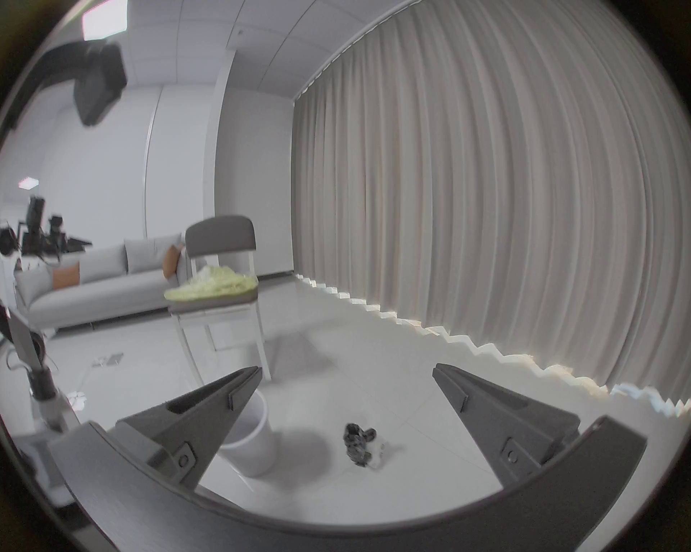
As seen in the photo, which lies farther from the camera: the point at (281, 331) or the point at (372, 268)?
the point at (372, 268)
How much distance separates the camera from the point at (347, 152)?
1624 millimetres
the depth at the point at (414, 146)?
1072 millimetres
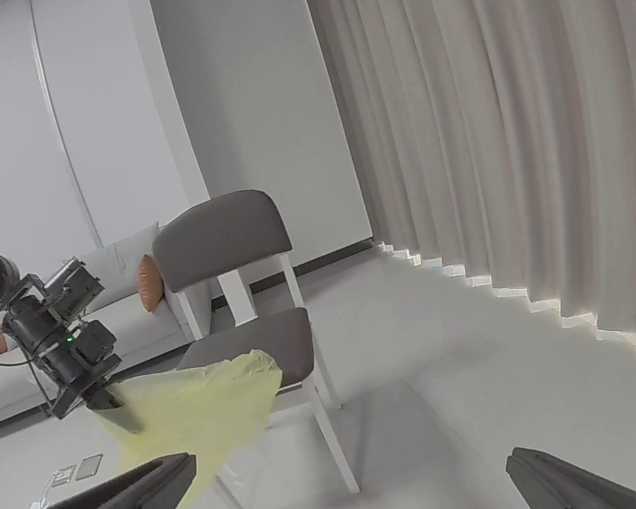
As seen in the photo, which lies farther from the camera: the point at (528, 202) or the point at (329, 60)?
the point at (329, 60)
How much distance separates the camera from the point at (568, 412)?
749 millimetres
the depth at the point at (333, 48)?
2281 millimetres
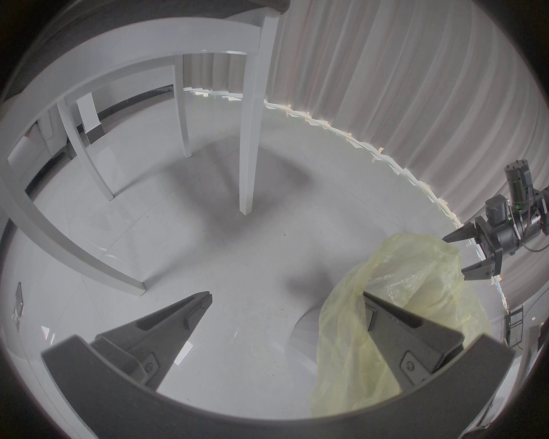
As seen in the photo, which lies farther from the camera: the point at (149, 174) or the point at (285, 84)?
the point at (285, 84)
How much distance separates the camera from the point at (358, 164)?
750 millimetres
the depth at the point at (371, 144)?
946 millimetres
